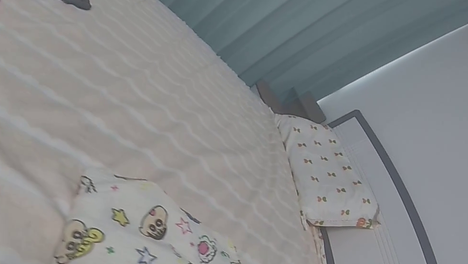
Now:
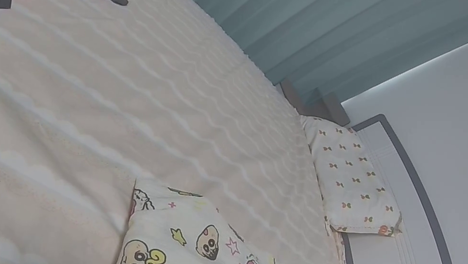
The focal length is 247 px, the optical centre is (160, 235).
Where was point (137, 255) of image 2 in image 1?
[74, 233]
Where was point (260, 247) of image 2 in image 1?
[220, 233]
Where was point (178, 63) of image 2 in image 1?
[140, 63]
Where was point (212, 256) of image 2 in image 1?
[158, 236]
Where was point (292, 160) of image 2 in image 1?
[263, 155]
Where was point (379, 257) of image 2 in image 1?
[358, 249]
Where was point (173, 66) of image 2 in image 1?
[134, 65]
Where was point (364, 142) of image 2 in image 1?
[340, 137]
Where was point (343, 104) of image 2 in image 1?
[319, 102]
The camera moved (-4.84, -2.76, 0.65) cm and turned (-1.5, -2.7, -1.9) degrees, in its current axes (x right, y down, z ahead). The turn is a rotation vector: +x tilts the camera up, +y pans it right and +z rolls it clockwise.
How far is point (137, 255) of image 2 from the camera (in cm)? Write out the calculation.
In image 1: (74, 233)
Lens distortion: small
Without the rotation = (74, 233) rotated by (1.5, 2.7, 1.9) degrees = (87, 224)
Parallax in x = 87 − 137 = -50 px
Pixels from centre = 87 − 160 = -73 px
Depth = (focal length × move right − pixels from centre × move ahead) ÷ parallax = (247 × (-4.84) − (-73) × 0.65) ÷ (-50) = (-1195.48 − (-47.45)) ÷ (-50) = -1148.03 ÷ (-50) = 23.0 cm
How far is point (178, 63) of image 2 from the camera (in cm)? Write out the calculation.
In image 1: (140, 63)
Lens distortion: too large to triangulate
Depth ≈ 46.5 cm
